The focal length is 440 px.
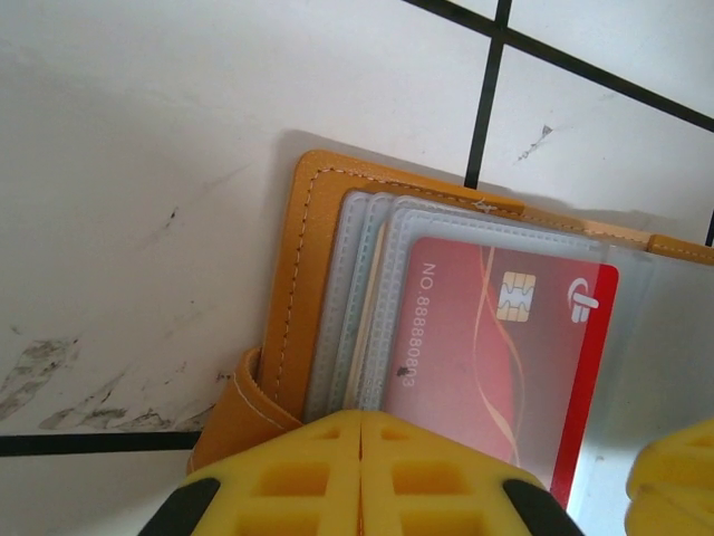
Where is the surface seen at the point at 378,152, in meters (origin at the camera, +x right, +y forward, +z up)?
(0.005, 0.097, 0.026)

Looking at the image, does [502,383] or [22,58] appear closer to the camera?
[22,58]

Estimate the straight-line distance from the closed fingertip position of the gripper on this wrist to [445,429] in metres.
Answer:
0.019

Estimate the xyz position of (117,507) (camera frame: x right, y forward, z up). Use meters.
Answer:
(-0.047, 0.086, -0.047)

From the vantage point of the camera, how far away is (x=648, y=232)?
0.134 m

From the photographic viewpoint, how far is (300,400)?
90 mm

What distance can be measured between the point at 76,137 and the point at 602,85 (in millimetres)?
126

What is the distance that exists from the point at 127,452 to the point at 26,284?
0.121 ft

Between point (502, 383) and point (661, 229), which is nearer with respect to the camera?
point (502, 383)

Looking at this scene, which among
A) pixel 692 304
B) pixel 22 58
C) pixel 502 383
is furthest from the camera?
pixel 692 304

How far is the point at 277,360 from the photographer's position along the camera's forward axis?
89mm

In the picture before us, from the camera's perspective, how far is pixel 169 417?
8.8 cm

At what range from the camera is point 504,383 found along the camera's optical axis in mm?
101

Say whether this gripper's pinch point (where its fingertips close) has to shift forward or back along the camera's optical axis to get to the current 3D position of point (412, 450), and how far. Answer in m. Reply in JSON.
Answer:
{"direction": "back", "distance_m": 0.021}

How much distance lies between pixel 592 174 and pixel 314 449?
10.4 centimetres

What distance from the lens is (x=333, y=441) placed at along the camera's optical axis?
7.7cm

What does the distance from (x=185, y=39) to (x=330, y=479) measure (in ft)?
0.259

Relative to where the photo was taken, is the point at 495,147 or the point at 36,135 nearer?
the point at 36,135

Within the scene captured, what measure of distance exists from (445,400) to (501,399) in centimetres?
1.5

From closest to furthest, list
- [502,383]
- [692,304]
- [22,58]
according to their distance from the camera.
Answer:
[22,58] → [502,383] → [692,304]

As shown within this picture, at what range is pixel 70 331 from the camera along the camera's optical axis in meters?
0.079

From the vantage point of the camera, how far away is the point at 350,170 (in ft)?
0.293

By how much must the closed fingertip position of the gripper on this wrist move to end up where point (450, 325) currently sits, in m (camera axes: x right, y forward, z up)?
(0.019, 0.001, 0.022)

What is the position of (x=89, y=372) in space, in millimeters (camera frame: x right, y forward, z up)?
(-49, 81, -19)

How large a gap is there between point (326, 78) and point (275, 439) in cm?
7.0

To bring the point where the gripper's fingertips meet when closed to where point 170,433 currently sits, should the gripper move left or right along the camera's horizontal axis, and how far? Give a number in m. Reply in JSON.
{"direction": "left", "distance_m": 0.039}

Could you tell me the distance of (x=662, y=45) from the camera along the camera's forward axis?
0.409 ft
